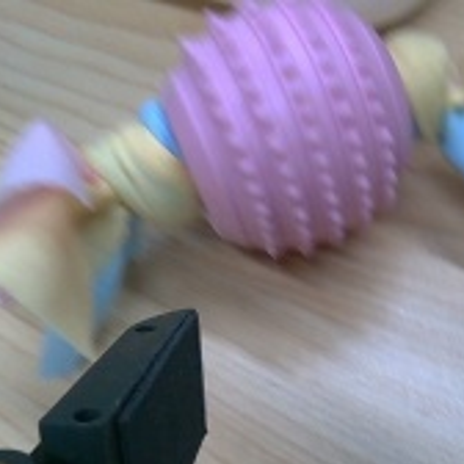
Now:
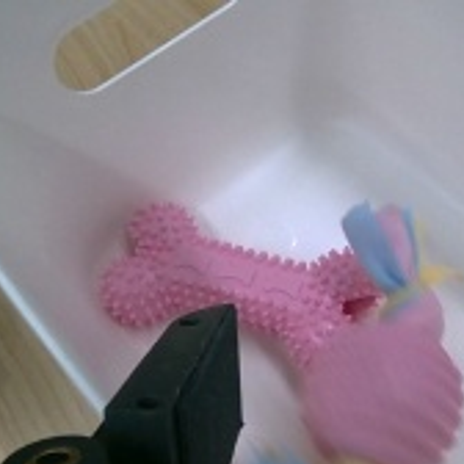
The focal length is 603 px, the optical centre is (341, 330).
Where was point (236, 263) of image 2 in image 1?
out of view
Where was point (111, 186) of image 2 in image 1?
out of view
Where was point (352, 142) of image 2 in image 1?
out of view
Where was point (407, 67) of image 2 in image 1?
out of view
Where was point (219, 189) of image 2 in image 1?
out of view
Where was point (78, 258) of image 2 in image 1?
out of view
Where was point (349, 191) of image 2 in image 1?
out of view
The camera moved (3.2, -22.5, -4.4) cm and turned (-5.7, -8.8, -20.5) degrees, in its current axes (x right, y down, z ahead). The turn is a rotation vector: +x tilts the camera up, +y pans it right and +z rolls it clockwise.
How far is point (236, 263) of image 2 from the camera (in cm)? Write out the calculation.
Match in image 1: out of view, so can't triangulate
Estimated depth ≈ 25.2 cm
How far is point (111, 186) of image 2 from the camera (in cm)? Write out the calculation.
Match in image 1: out of view, so can't triangulate
Estimated depth ≈ 25.2 cm
